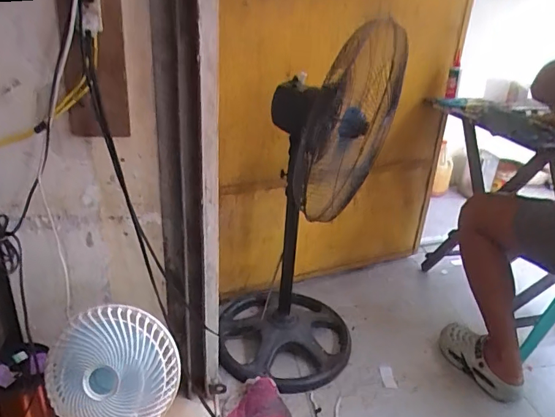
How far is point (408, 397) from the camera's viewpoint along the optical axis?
1271 mm

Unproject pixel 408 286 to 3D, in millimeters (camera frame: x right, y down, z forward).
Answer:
(513, 304, 1812)

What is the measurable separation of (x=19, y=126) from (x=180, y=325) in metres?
0.481

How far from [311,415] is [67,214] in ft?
2.582

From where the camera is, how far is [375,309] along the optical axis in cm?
156.8

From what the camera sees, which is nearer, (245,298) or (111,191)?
(111,191)

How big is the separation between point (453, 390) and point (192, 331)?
2.478 ft

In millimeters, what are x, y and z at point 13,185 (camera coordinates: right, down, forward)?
(-487, -42, 853)

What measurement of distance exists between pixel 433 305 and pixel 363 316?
1.258 feet

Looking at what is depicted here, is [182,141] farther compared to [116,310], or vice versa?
[182,141]

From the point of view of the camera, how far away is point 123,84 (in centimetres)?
81.3

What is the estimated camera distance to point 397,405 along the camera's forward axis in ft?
4.105

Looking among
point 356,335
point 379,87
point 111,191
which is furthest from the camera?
point 356,335

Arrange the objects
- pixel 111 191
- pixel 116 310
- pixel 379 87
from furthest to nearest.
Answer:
pixel 379 87 > pixel 111 191 > pixel 116 310

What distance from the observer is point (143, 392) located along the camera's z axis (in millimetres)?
749

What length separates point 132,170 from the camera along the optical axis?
856 mm

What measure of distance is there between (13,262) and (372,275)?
1.287 m

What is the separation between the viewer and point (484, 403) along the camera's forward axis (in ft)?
4.034

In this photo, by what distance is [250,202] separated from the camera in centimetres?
156.8

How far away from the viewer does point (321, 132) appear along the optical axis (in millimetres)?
1003

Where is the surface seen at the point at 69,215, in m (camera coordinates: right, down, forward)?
(-0.392, 0.013, 0.870)

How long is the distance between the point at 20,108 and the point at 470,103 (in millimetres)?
1161

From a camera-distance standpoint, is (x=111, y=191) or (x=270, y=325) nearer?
(x=111, y=191)
